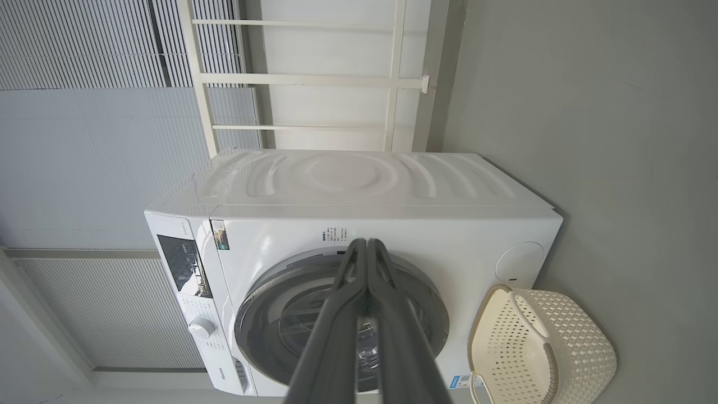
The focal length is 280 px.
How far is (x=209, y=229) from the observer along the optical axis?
490 millimetres

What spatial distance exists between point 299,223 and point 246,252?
0.12m

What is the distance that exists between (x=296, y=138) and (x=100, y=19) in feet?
3.10

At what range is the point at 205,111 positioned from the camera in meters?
1.14

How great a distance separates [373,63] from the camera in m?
1.16

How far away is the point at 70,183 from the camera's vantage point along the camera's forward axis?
1373 millimetres

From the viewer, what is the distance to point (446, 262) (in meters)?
0.55

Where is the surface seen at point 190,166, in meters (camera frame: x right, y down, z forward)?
(-0.842, -0.171, 1.359)

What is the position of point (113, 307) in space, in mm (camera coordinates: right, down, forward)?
(-1657, 718, 1782)

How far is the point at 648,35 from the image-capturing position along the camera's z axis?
371mm

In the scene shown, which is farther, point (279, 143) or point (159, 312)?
point (159, 312)

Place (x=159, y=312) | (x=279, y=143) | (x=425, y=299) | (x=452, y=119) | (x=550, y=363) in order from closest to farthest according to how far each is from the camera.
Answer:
(x=550, y=363)
(x=425, y=299)
(x=452, y=119)
(x=279, y=143)
(x=159, y=312)

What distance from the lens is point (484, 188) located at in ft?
1.98

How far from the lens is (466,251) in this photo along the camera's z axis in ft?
1.77

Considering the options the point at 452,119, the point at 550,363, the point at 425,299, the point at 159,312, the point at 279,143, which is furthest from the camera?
the point at 159,312

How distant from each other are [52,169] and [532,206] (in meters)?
2.10

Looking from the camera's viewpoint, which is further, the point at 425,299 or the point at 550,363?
the point at 425,299

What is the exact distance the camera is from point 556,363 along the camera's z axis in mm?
388

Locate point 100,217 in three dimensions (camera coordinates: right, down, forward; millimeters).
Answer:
(-1443, 91, 1475)

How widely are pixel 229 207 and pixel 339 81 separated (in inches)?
30.80

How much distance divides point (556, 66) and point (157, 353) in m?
2.81

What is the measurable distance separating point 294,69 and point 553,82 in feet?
3.14

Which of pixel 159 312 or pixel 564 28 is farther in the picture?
pixel 159 312
